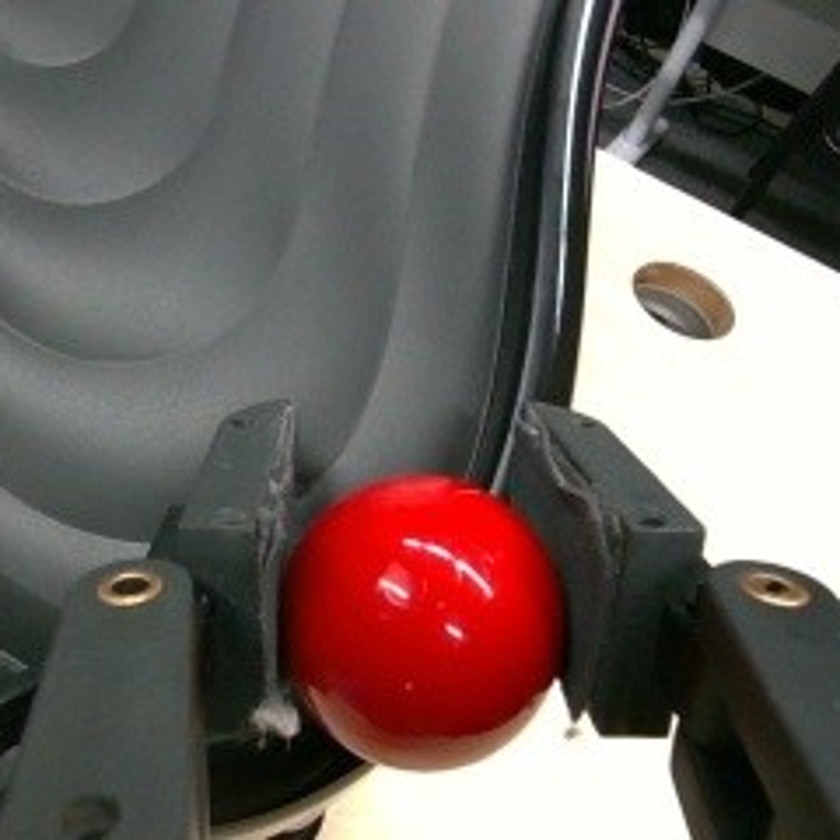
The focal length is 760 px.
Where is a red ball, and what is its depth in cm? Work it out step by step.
Pixel: (418, 621)
Edges: (423, 477), (423, 768)
Apparent span = 768 − 477 = 291 px
Actual span ≈ 3.3 cm
Depth = focal length × actual span / apparent span = 760 × 3.3 / 291 = 8.6 cm
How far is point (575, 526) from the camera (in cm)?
8.6
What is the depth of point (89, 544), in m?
0.162
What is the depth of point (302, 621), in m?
0.087
